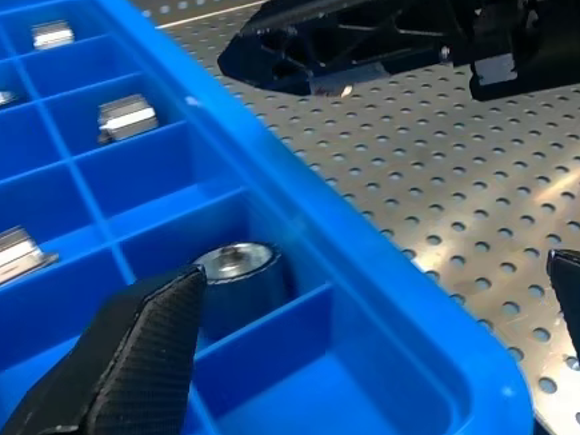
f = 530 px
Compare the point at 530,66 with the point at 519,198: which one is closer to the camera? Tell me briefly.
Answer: The point at 530,66.
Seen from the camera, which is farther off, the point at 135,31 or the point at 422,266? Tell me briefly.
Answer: Probably the point at 135,31.
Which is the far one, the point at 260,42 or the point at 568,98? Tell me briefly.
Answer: I think the point at 568,98.
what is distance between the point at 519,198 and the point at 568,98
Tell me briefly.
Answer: approx 0.108 m
